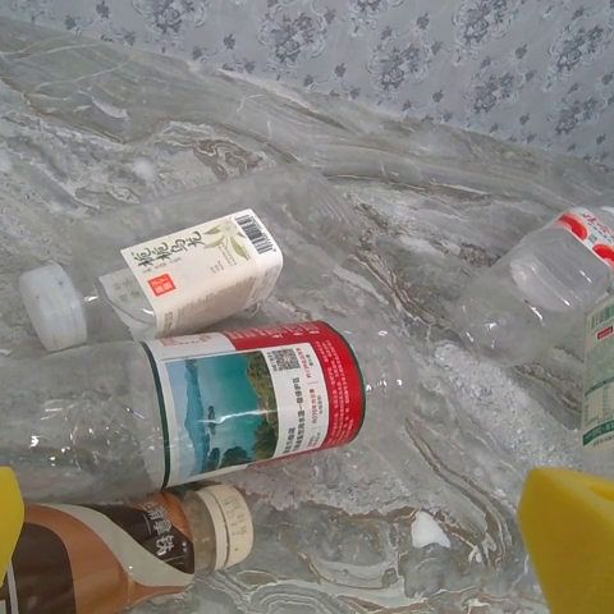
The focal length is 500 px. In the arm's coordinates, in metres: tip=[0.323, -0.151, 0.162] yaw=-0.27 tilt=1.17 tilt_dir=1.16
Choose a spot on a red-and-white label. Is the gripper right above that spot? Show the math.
Red-and-white label: pixel (598, 237)
Going straight down, the gripper lands at: (168, 607)
Error right in the picture ~ 0.275 m
Error up in the picture ~ 0.242 m
Picture right, in the arm's axes = (cos(yaw), sin(yaw)) = (cos(-0.27), sin(-0.27)) = (0.964, -0.267)
Picture up, in the arm's axes = (-sin(yaw), cos(yaw)) = (0.267, 0.964)
Move = error right * picture right + error up * picture up = 0.275 * (0.964, -0.267) + 0.242 * (0.267, 0.964) = (0.330, 0.160) m
New position = tip + move = (0.323, -0.151) + (0.330, 0.160) = (0.653, 0.009) m
Length of the move = sqrt(0.330**2 + 0.160**2) = 0.367 m
Lined up (within 0.02 m)? 0.367 >= 0.02, so no
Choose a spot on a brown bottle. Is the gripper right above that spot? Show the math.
Brown bottle: pixel (95, 559)
Going straight down, the gripper lands at: (168, 607)
Error right in the picture ~ -0.030 m
Error up in the picture ~ 0.009 m
Picture right, in the arm's axes = (cos(yaw), sin(yaw)) = (cos(-0.27), sin(-0.27)) = (0.964, -0.267)
Picture up, in the arm's axes = (-sin(yaw), cos(yaw)) = (0.267, 0.964)
Move = error right * picture right + error up * picture up = -0.030 * (0.964, -0.267) + 0.009 * (0.267, 0.964) = (-0.027, 0.017) m
New position = tip + move = (0.323, -0.151) + (-0.027, 0.017) = (0.296, -0.134) m
Length of the move = sqrt((-0.027)**2 + 0.017**2) = 0.032 m
Lined up (within 0.02 m)? 0.032 >= 0.02, so no
